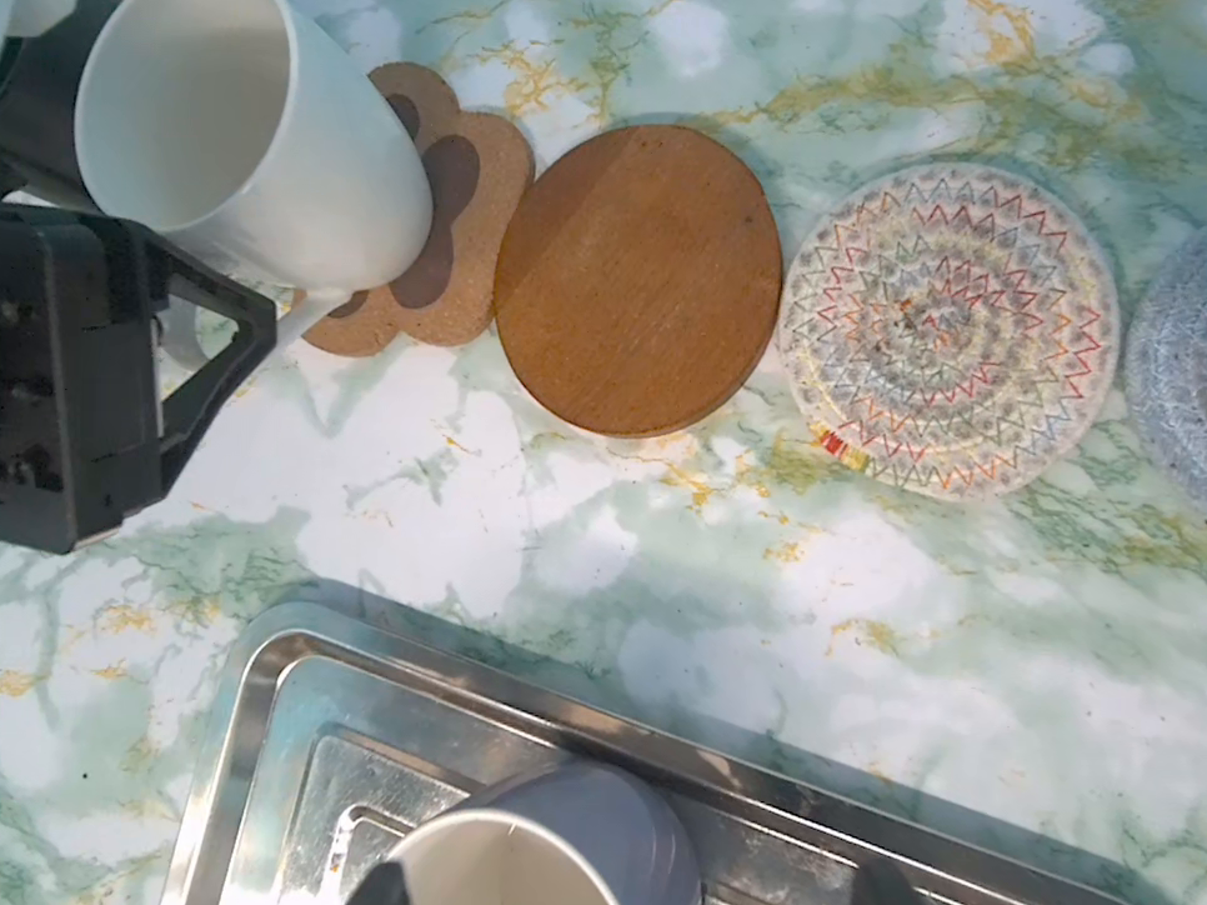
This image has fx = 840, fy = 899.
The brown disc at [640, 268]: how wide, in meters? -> About 0.107 m.
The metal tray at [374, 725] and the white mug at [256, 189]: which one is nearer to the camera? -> The white mug.
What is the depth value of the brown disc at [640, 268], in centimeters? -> About 30.8 cm.
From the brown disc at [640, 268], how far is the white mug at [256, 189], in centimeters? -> About 13.3 cm.
